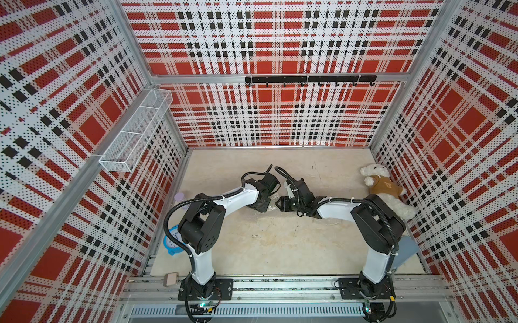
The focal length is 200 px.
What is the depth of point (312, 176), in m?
1.099
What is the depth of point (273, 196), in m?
0.979
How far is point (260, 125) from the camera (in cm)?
116.9
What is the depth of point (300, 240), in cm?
87.4
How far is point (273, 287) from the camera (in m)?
0.761
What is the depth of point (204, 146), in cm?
127.7
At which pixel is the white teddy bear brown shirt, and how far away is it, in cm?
(377, 177), 98.0 cm
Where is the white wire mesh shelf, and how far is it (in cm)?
(143, 121), 81.5 cm
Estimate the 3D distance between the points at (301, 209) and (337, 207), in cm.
16.5
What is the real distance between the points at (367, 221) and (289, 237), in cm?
45.5
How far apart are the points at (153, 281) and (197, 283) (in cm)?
28.5
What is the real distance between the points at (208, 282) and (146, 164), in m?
0.591
